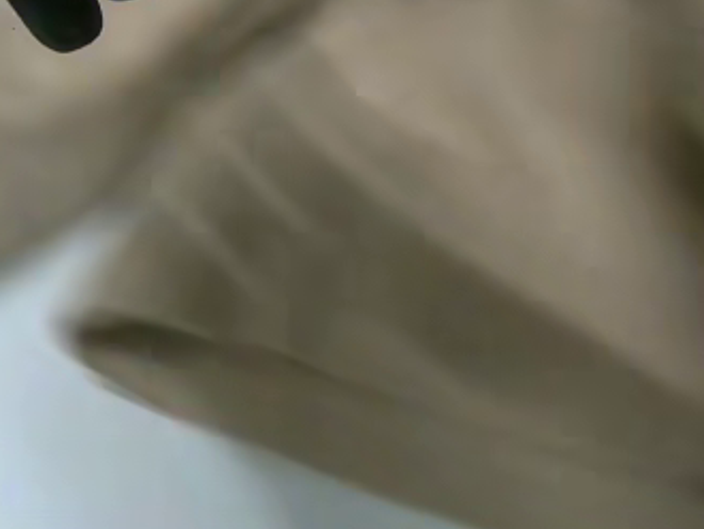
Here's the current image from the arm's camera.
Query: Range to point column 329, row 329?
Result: 27.1 centimetres.
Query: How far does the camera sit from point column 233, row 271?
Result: The camera is 28.7 centimetres from point column 233, row 271.
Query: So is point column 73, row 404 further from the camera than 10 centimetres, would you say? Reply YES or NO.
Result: YES
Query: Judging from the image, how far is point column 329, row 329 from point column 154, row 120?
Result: Roughly 11.6 centimetres.
